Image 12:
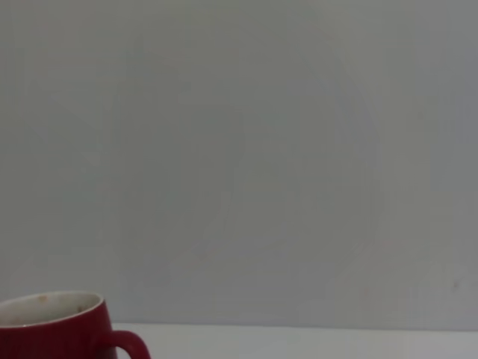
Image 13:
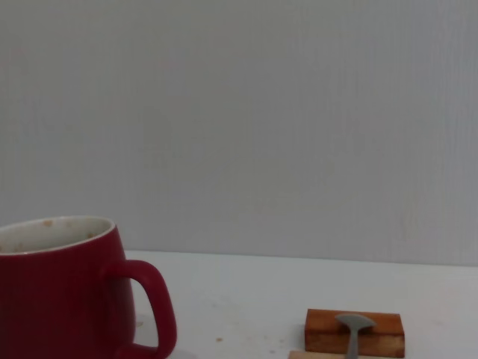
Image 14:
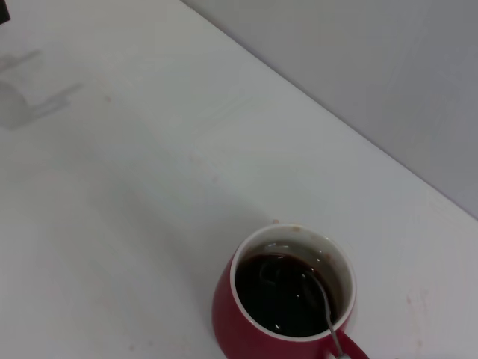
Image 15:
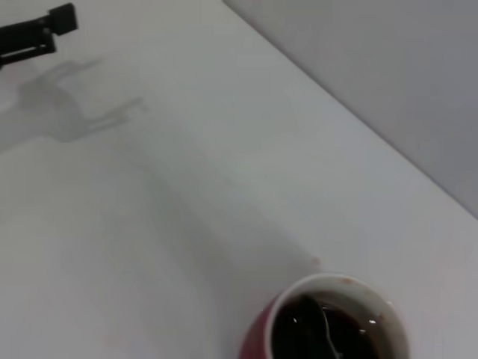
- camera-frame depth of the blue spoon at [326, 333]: 0.29 m
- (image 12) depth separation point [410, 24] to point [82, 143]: 0.09 m
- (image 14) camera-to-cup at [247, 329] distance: 0.26 m
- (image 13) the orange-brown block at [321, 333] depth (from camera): 0.29 m
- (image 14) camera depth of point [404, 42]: 0.37 m
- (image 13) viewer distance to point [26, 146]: 0.51 m
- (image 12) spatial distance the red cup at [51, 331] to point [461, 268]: 0.38 m
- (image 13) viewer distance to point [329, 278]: 0.41 m
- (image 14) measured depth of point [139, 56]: 0.50 m
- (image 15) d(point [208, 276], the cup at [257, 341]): 0.10 m
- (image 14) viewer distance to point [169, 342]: 0.33 m
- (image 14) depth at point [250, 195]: 0.41 m
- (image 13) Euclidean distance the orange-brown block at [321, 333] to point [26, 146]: 0.39 m
